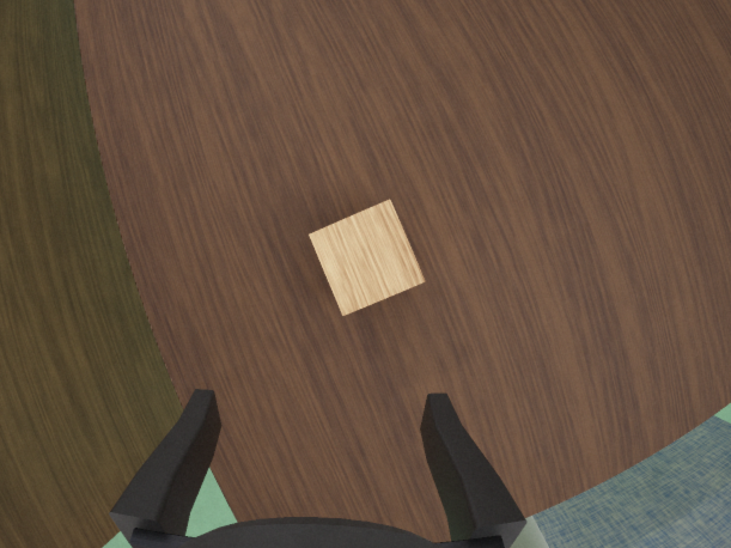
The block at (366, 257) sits 23.8 cm from the camera.
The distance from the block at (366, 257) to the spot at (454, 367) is 10.6 cm.
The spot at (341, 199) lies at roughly 28.9 cm from the camera.
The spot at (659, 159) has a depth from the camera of 27.4 cm.
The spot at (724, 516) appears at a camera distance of 38.8 cm.
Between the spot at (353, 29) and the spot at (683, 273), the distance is 31.6 cm.
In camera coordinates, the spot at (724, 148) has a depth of 26.9 cm.
